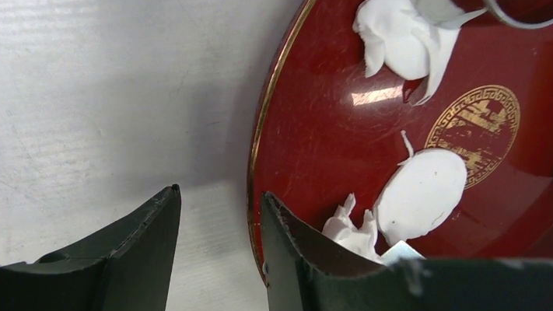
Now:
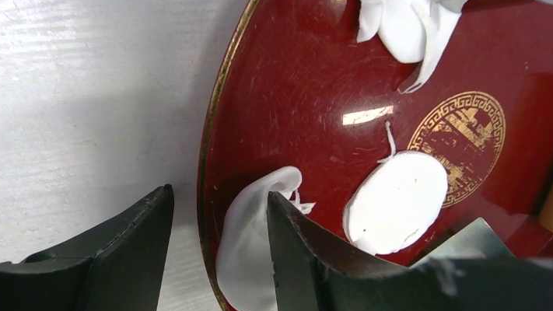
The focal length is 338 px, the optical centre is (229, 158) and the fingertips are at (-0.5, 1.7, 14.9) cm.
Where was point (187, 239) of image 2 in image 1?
[223, 196]
